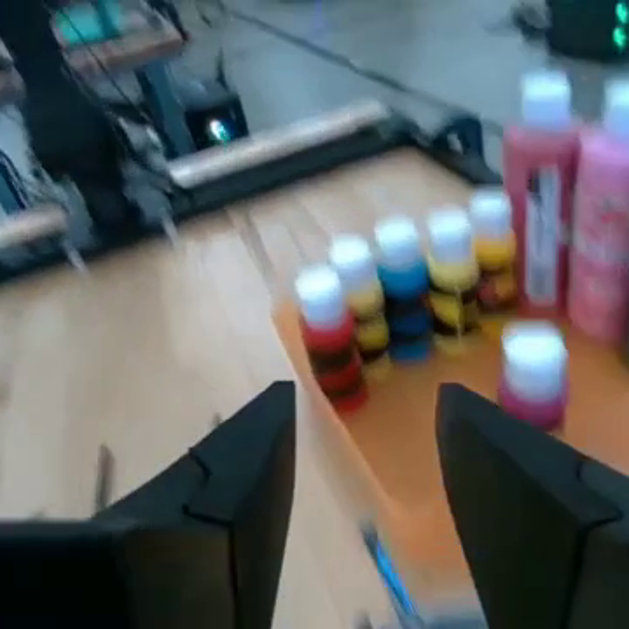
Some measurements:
which way from the white cap at pixel 533,343 is the gripper in the image, left or right?
A: left
B: right
=> A
Moving 25 cm along the pointing direction, do the gripper's fingertips overshoot the white cap at pixel 533,343?
A: Yes
B: No
=> A
